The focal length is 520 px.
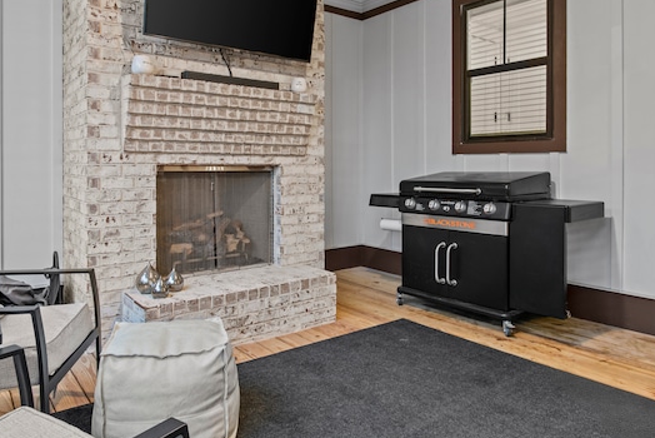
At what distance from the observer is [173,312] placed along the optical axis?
294 centimetres

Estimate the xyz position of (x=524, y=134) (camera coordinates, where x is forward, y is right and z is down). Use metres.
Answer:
(4.08, 1.53, -0.66)

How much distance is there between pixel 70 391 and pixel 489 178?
2879 millimetres

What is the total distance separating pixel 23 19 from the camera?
3340mm

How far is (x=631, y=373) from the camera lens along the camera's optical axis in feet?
9.04

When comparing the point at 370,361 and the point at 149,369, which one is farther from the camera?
the point at 370,361

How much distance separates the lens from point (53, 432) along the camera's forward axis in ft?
4.19

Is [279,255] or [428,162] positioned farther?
[428,162]

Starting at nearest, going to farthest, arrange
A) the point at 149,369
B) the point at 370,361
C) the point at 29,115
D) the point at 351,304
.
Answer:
1. the point at 149,369
2. the point at 370,361
3. the point at 29,115
4. the point at 351,304

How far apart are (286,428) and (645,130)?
290 centimetres

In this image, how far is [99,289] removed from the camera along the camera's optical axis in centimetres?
308

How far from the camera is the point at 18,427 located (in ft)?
4.22

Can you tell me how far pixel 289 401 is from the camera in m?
2.36

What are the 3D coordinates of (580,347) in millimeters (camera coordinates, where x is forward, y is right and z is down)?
(3174, 1524, 773)

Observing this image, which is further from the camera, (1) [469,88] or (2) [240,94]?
(1) [469,88]

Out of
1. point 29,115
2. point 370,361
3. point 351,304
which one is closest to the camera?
point 370,361

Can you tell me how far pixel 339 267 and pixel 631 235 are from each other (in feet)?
8.95

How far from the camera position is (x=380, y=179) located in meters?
5.34

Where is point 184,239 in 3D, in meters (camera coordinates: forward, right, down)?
(3.56, -0.99, 0.14)

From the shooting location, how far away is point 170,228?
3.49 m

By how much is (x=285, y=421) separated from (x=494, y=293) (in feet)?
6.14

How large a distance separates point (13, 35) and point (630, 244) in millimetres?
4271

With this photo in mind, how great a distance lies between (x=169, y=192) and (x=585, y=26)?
309cm
